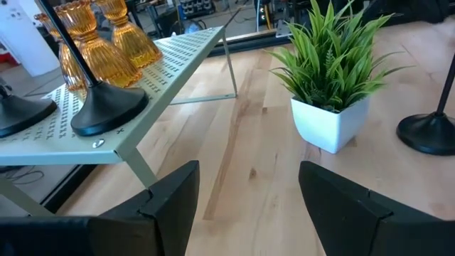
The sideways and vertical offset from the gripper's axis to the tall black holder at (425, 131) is 21.2 centimetres right and 3.4 centimetres down.
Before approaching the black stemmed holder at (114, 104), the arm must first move 10.5 centimetres left and 1.1 centimetres up.
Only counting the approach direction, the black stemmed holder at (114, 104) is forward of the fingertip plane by 8.8 centimetres.
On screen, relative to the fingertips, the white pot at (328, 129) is higher.
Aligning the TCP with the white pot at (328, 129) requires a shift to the right.
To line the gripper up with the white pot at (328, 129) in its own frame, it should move 10.2 centimetres right and 3.3 centimetres down.
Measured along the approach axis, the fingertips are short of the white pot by 15.1 centimetres.
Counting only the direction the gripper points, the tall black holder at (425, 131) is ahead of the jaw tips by 14.7 centimetres.
